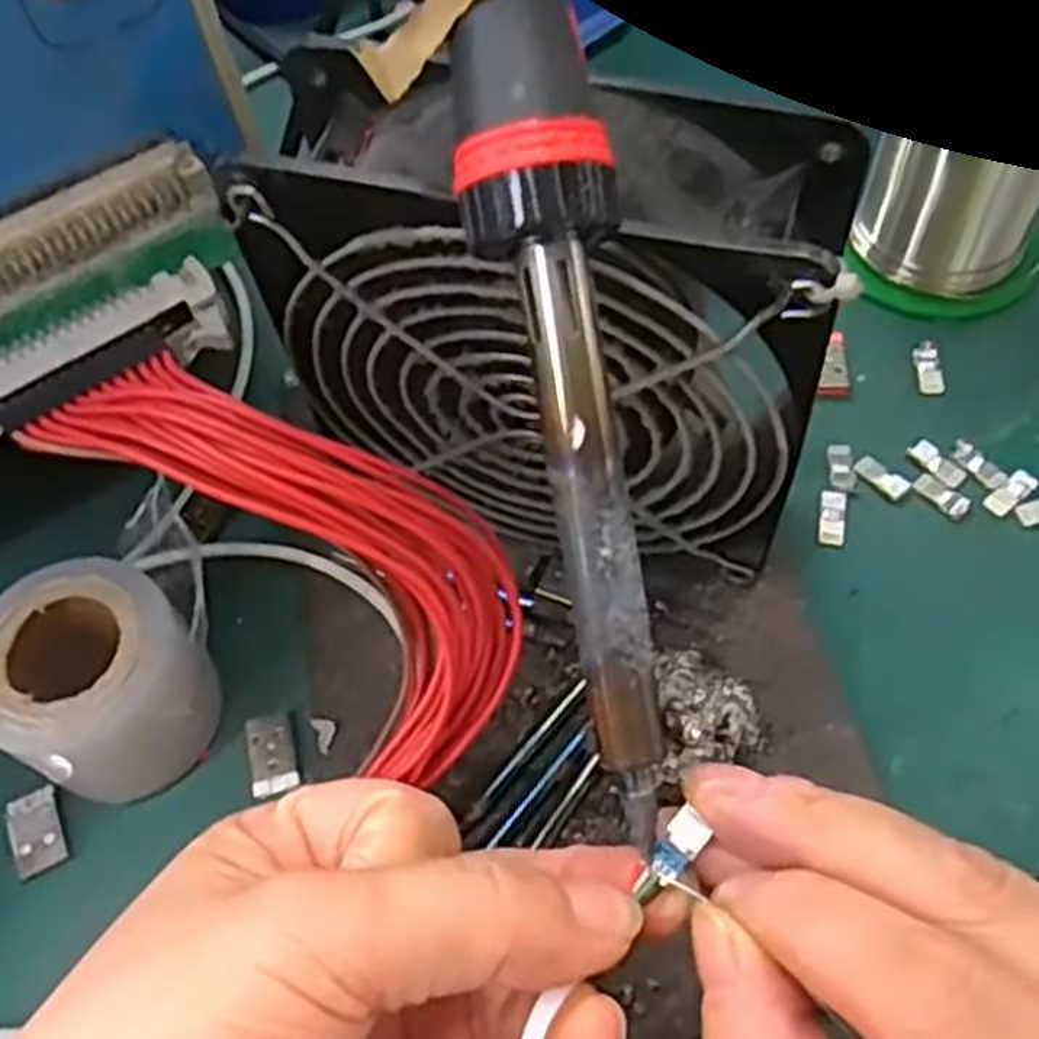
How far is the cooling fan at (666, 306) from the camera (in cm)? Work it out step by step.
Edge pixels: (225, 211), (838, 310)
Real span: about 14.3 cm
Apparent span = sqrt((838 - 225)^2 + (310 - 211)^2) = 621 px
Focal length: about 1020 px
Depth = focal length * real span / apparent span = 1020 * 14.3 / 621 = 23.5 cm
